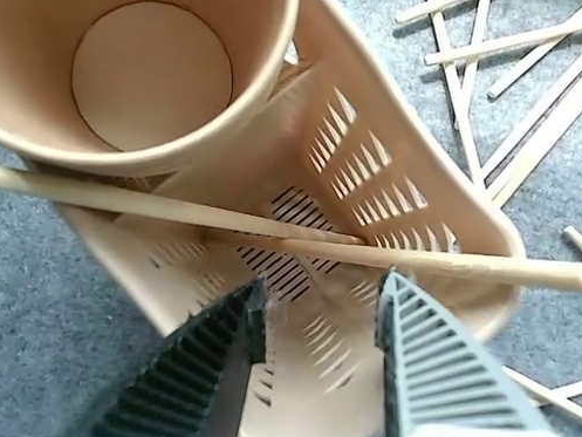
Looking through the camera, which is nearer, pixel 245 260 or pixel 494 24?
pixel 245 260

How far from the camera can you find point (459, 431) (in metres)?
0.078

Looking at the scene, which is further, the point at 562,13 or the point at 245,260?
the point at 562,13

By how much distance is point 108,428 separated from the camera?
0.085 m

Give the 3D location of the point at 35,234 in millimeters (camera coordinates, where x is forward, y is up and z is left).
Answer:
(271, -8, 130)

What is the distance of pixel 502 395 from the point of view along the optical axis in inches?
3.48

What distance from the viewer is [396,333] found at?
0.106 m

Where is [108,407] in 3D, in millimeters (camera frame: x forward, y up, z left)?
(88, -31, 30)

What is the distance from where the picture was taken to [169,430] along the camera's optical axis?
87 mm

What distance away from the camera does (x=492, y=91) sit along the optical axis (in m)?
0.274

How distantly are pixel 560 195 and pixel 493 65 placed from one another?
0.249ft

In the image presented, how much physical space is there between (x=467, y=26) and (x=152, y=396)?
25.8cm

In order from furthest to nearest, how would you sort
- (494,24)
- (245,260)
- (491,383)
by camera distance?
(494,24)
(245,260)
(491,383)

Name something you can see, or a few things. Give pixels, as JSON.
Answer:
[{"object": "paper cup", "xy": [26, 15]}, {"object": "basket", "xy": [395, 173]}, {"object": "longer chopstick", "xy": [155, 206]}]

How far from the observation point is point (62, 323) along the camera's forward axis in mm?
267

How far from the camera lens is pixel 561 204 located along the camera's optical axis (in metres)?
0.272

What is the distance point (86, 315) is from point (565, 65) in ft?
0.916

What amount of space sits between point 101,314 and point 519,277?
0.207 meters
